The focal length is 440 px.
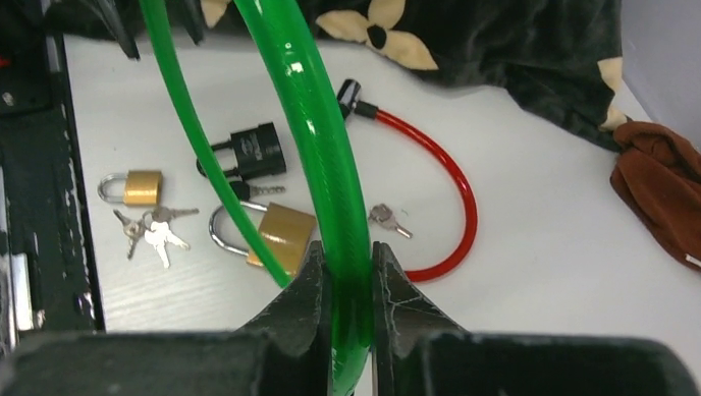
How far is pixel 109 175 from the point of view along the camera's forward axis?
17.67 inches

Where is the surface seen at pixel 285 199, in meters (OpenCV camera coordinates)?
(-0.068, 0.001, 0.468)

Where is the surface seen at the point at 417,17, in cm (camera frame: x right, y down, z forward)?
(7.8, -21.1, 51.3)

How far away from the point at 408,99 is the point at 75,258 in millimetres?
397

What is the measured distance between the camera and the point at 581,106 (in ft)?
1.77

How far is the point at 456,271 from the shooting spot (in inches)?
18.11

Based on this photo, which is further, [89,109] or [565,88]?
[565,88]

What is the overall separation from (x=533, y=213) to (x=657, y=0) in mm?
360

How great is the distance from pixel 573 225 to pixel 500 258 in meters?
0.11

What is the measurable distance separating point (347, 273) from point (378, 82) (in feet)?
1.55

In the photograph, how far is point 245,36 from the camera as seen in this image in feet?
1.79

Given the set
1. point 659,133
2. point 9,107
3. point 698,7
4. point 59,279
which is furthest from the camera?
point 698,7

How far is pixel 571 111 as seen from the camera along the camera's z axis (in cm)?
55.0

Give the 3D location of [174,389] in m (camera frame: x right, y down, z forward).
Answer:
(-0.013, 0.014, 0.032)

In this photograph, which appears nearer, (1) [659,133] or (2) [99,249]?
(2) [99,249]

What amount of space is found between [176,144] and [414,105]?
280 millimetres

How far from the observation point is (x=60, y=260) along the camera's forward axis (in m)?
0.41

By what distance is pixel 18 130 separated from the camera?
0.46m

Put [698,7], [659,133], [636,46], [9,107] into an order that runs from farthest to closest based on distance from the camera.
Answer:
[636,46] → [698,7] → [659,133] → [9,107]

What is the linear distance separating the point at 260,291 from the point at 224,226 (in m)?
0.08

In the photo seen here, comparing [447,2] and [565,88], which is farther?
[565,88]

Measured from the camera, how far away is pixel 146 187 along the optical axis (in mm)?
439

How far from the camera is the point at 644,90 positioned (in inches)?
24.74
